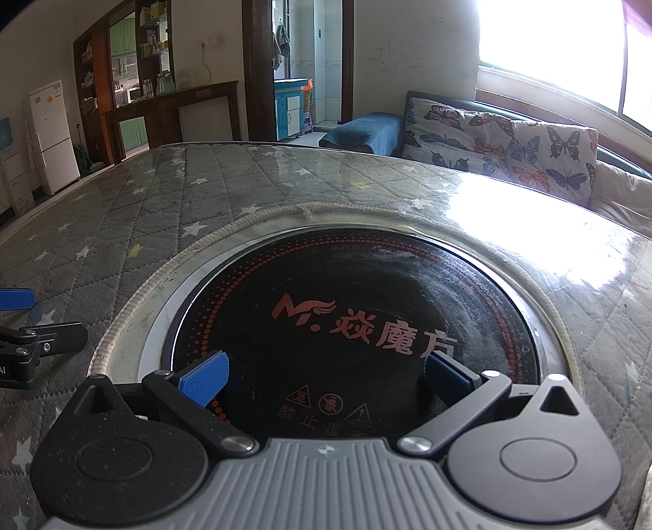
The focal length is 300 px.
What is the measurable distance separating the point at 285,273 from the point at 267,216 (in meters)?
0.089

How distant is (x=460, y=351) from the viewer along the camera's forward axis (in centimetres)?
16.9

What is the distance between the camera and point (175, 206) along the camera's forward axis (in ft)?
1.033

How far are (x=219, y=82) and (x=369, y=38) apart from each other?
112.7 cm

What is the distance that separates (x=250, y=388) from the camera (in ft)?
0.493

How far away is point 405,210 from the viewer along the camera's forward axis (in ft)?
0.992

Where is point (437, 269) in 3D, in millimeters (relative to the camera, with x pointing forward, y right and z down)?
(229, 86, -12)

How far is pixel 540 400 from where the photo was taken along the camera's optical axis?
0.210 feet

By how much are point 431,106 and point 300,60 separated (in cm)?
295.3

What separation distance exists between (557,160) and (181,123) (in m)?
2.759

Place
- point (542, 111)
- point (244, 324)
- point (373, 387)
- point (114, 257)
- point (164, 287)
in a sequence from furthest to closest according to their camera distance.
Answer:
1. point (542, 111)
2. point (114, 257)
3. point (164, 287)
4. point (244, 324)
5. point (373, 387)

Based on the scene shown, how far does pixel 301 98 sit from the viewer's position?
118.03 inches

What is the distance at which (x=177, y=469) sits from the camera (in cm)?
4.5

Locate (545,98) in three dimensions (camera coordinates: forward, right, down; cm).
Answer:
(150.4, 163.4, -140.3)

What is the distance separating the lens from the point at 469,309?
19.6 cm

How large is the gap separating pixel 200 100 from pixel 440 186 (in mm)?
2058

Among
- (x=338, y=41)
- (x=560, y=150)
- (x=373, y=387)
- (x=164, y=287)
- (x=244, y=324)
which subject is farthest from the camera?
(x=338, y=41)

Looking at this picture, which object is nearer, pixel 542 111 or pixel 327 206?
pixel 327 206

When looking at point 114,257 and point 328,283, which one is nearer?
point 328,283

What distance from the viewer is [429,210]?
11.99 inches

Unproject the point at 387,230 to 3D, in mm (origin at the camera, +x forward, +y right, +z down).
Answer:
(271, 54, -50)

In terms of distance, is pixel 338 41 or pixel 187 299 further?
pixel 338 41

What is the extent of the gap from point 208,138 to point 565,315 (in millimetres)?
2685
